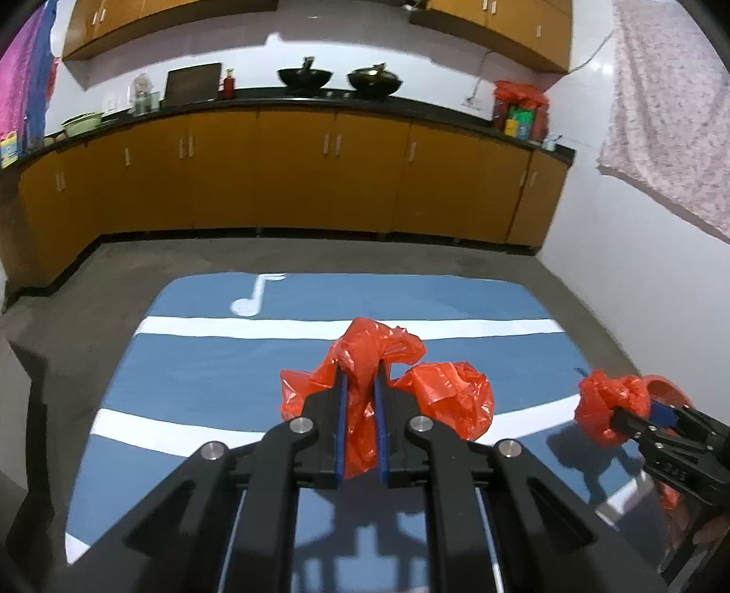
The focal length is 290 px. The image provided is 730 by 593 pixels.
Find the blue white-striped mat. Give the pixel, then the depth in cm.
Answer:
(212, 367), 23.0 cm

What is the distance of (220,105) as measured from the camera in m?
1.027

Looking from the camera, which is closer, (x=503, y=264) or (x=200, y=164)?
(x=200, y=164)

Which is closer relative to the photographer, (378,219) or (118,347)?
(118,347)

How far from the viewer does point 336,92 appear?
1283 mm

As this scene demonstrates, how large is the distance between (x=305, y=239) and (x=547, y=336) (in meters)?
1.421

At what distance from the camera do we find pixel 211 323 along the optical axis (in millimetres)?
273

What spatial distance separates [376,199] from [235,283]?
1268mm

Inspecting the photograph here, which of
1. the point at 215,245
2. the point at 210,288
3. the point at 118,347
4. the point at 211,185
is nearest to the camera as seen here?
the point at 210,288

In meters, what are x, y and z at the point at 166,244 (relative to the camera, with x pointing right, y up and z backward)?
(-1.144, 0.306, -1.358)

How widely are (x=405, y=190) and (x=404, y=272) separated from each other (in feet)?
1.487

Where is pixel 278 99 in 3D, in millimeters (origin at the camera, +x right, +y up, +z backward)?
(-396, 917, -1072)

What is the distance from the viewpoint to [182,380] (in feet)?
0.691

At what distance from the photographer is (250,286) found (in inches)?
13.12

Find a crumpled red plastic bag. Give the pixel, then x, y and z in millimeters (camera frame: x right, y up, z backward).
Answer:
(362,404), at (-1, -40, -103)

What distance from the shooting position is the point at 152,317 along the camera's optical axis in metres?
0.264

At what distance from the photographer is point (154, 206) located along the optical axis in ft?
4.079

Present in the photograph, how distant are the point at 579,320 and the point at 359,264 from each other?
126.9 centimetres

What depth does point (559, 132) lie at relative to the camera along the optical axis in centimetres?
145.8
